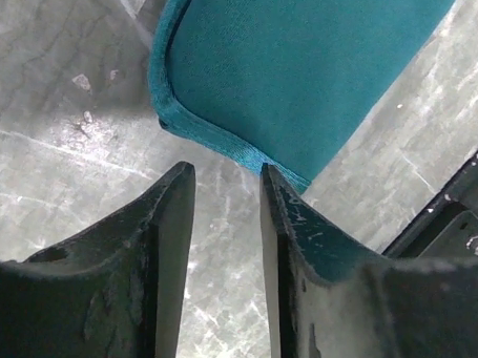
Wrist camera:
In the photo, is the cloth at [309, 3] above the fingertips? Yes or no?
Yes
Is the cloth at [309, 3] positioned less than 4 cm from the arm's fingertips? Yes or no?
No
